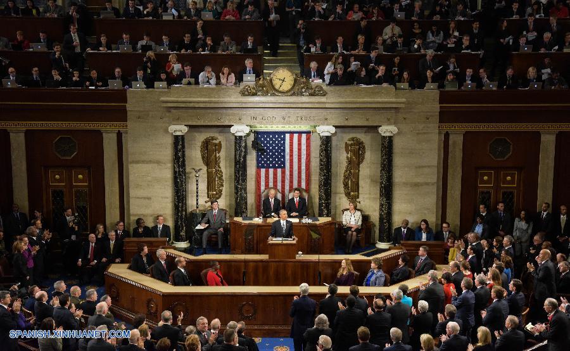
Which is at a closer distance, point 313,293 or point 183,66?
point 313,293

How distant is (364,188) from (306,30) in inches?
204

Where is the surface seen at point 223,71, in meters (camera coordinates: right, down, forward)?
(-1.70, -2.87, 18.61)

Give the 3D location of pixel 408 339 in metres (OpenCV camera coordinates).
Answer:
(2.21, 2.92, 12.05)

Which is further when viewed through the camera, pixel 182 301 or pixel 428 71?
pixel 428 71

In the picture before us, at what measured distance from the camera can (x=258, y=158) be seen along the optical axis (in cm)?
1919

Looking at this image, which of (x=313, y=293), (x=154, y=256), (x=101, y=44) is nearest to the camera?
(x=313, y=293)

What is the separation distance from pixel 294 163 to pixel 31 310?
29.0 ft

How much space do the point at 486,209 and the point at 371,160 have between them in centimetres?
347

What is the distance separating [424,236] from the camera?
18.1 meters

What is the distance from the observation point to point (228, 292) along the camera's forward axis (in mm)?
13680

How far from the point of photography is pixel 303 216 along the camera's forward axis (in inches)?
718

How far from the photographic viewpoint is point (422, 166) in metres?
19.1

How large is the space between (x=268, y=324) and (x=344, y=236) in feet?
18.5

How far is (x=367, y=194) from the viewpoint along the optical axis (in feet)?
64.2

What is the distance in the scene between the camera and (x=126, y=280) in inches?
581

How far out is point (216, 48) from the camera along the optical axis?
2027 centimetres

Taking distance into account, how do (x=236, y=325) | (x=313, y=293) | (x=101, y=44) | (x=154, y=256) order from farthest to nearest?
1. (x=101, y=44)
2. (x=154, y=256)
3. (x=313, y=293)
4. (x=236, y=325)

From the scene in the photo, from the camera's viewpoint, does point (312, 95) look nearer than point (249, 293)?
No

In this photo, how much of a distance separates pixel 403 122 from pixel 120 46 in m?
8.38

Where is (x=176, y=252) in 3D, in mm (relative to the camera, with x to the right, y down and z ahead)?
(-2642, 1872, 16406)

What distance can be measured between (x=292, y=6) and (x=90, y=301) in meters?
13.2

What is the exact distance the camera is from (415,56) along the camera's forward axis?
19.5 m
